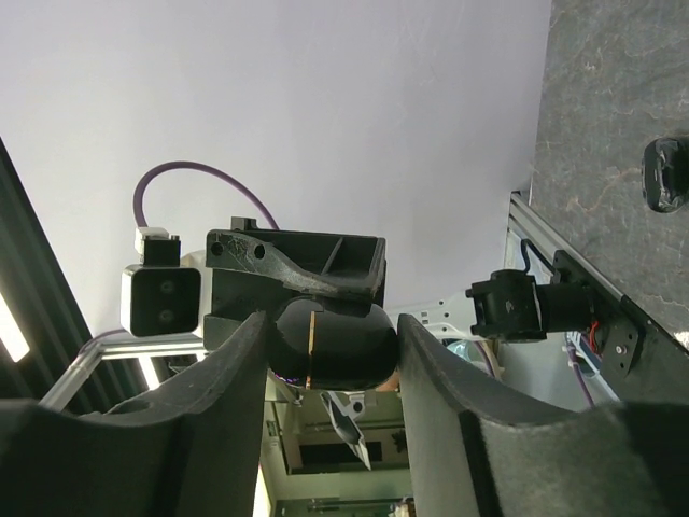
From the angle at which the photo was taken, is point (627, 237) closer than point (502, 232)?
Yes

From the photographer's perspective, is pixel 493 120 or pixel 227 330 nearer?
pixel 227 330

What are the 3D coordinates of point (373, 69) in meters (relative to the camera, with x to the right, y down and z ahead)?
(0.051, -0.315, 0.696)

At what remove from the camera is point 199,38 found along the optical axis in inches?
26.55

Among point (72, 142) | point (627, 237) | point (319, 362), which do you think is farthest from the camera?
point (72, 142)

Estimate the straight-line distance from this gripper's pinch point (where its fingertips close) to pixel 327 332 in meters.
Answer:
0.018

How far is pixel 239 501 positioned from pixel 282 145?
719 mm

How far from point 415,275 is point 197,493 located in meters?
0.829

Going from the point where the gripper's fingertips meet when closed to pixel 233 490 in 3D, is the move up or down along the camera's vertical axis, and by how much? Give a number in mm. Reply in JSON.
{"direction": "down", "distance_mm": 26}

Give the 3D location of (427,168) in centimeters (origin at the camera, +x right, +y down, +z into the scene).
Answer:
(15.7, -16.7, 77.3)

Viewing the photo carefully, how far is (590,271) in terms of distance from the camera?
534mm

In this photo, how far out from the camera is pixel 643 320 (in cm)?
44.0

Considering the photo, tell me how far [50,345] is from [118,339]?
1.803 m

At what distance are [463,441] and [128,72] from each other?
0.811 meters

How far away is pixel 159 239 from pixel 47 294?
2557 millimetres

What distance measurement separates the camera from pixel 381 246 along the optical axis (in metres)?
0.221

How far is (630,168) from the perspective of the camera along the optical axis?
445 mm

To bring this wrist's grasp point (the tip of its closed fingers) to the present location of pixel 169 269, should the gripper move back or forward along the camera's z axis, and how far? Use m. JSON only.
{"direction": "forward", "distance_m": 0.106}

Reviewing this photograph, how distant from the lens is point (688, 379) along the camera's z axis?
1.256 feet

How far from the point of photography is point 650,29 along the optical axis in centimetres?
39.9

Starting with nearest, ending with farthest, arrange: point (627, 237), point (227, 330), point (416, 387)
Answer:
point (416, 387) → point (227, 330) → point (627, 237)

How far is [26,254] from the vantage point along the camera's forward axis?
2172 millimetres

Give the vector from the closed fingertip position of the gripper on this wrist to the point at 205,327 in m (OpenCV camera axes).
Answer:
(-0.077, 0.019, 0.093)

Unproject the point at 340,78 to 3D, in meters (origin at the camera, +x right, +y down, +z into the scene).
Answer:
(-0.003, -0.304, 0.702)

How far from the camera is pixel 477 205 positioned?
0.805 m

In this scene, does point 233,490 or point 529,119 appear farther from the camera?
point 529,119

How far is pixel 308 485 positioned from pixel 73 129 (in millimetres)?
4644
